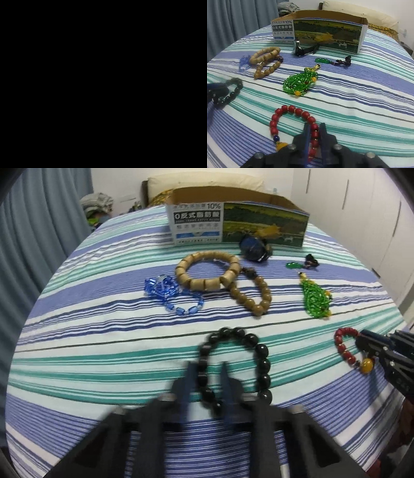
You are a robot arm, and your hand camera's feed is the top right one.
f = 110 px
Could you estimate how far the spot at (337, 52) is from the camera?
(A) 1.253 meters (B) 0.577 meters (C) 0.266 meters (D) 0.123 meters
C
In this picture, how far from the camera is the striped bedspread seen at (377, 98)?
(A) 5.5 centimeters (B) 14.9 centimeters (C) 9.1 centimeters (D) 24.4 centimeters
B
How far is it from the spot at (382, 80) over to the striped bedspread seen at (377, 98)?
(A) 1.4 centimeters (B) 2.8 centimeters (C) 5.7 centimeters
C
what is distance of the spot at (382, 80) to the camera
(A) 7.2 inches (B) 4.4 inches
A
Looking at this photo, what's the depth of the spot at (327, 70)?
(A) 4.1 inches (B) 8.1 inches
B
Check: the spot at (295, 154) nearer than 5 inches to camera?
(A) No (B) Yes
B
